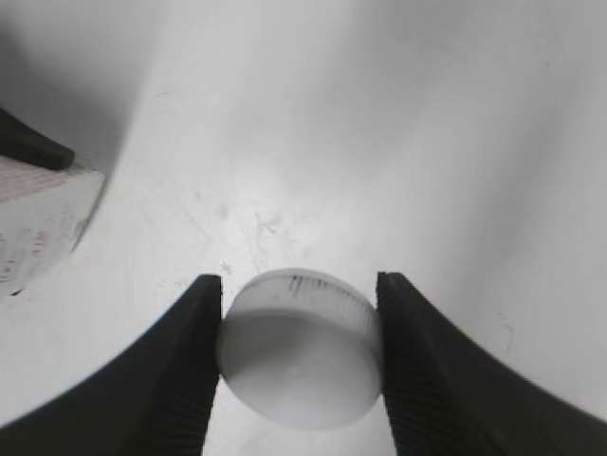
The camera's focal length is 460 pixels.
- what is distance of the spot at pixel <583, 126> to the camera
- About 20.0 centimetres.
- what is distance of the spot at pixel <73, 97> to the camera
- About 21.3 centimetres.
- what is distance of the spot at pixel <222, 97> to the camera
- About 20.8 centimetres.
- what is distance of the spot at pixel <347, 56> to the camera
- About 19.9 centimetres.
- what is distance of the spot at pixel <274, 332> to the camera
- About 9.8 centimetres.
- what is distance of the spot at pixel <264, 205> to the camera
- About 22.1 centimetres.
